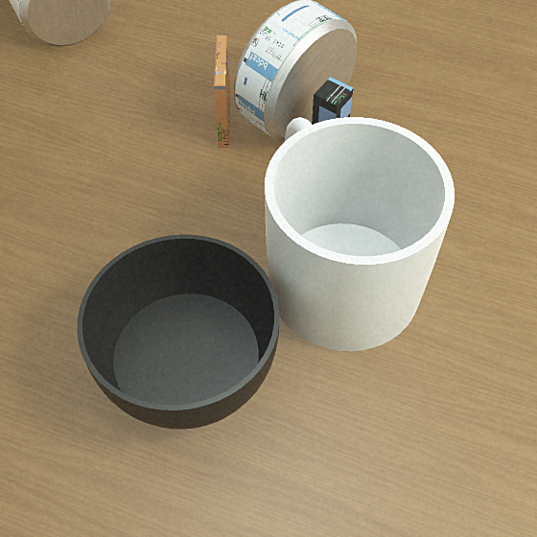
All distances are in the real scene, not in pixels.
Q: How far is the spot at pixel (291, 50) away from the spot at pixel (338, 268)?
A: 6.2in
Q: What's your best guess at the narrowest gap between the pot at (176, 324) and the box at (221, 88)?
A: 4.2in
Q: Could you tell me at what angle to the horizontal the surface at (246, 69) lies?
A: 60 degrees
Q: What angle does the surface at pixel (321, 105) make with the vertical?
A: 0 degrees
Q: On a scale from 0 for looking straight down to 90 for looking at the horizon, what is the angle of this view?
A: 34 degrees
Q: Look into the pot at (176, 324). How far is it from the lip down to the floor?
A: 1.7in
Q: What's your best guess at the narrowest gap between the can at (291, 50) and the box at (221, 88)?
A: 0.2in
